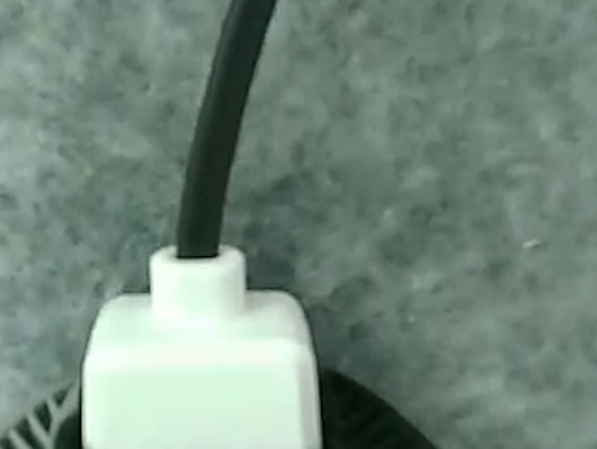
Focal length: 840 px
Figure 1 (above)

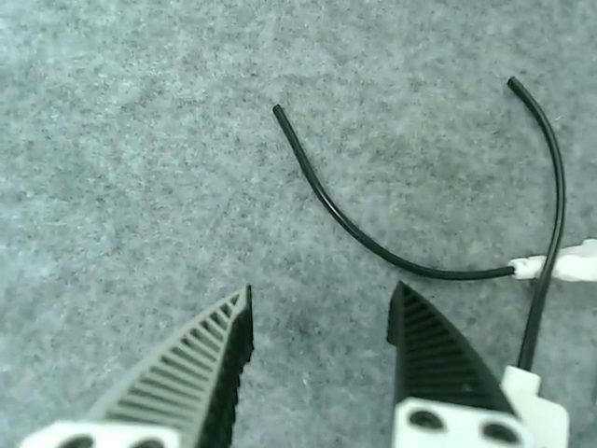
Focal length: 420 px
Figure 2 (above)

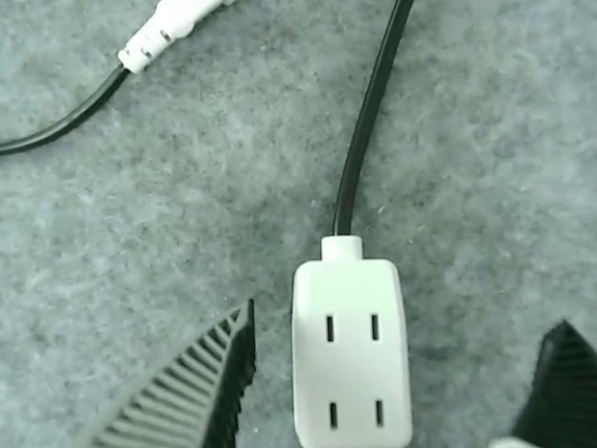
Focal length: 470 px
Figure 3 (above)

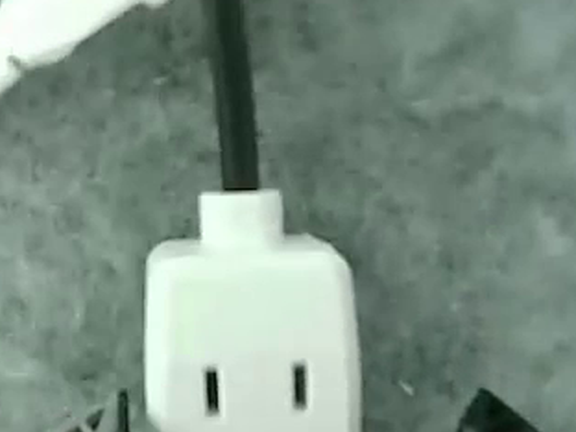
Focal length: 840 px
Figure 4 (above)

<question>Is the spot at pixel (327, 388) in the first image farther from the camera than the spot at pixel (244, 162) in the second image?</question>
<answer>no</answer>
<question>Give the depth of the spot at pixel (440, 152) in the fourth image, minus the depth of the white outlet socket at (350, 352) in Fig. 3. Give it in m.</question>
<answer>0.037</answer>
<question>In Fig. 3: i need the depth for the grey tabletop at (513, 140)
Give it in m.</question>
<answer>0.126</answer>
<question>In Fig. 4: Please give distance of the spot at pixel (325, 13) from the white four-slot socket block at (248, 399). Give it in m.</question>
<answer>0.063</answer>
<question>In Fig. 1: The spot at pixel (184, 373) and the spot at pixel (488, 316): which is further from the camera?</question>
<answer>spot at pixel (488, 316)</answer>
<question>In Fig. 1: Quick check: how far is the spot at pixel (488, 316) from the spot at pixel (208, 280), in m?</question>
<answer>0.053</answer>
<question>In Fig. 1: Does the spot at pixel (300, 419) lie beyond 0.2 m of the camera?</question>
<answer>no</answer>
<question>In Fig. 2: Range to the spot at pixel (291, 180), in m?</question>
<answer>0.200</answer>
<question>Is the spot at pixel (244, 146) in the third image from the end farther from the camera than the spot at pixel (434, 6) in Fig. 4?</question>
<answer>yes</answer>
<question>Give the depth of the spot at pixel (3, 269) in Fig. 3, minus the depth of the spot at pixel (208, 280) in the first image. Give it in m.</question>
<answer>0.020</answer>
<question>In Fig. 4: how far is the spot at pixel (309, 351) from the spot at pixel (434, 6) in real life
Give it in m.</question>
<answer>0.061</answer>
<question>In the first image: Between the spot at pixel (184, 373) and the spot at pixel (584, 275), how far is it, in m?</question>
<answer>0.067</answer>
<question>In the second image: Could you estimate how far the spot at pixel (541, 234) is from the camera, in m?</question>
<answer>0.209</answer>
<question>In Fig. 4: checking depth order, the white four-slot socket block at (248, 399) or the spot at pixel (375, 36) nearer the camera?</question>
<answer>white four-slot socket block at (248, 399)</answer>
